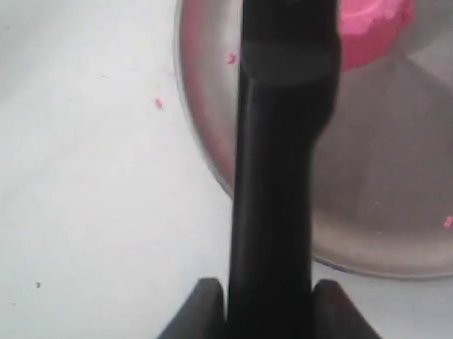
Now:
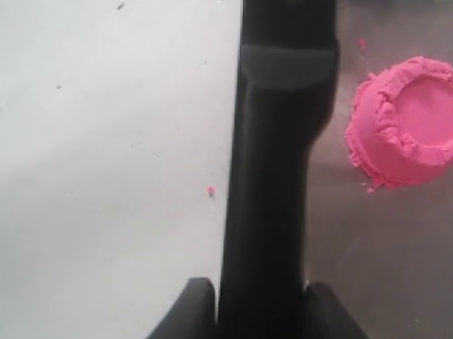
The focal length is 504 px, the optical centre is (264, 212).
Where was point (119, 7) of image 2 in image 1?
out of view
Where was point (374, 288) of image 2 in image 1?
[332, 178]
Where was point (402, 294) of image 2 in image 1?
[361, 180]
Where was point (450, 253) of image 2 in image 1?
[408, 132]
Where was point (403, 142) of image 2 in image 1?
hidden
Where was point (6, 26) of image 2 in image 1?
out of view
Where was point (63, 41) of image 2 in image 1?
out of view
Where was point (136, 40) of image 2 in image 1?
out of view
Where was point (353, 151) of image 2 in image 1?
hidden
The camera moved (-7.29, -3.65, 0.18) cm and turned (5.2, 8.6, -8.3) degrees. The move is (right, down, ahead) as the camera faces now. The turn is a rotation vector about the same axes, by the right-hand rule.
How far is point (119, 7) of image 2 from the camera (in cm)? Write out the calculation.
Match in image 1: out of view, so can't triangulate
Depth by eye: about 34.1 cm
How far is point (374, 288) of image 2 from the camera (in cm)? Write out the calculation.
Match in image 1: (332, 178)
Lens distortion: small
Without the rotation = (332, 178) rotated by (-5.2, -8.6, 8.3) degrees = (257, 228)
Disparity in x = 257 - 374 = -117 px
Pixels from centre = 257 - 264 = -7 px
Depth = (focal length * move right - pixels from centre * move ahead) / disparity = (504 * (-7.29) - (-7) * 0.18) / (-117) = (-3674.16 - (-1.26)) / (-117) = -3672.9 / (-117) = 31.4 cm
